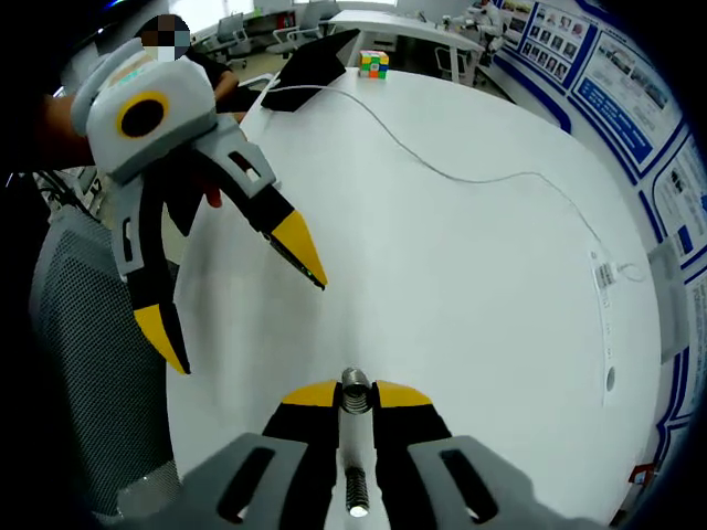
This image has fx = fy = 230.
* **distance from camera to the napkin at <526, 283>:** not in frame
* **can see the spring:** yes
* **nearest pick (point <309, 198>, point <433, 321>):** point <433, 321>
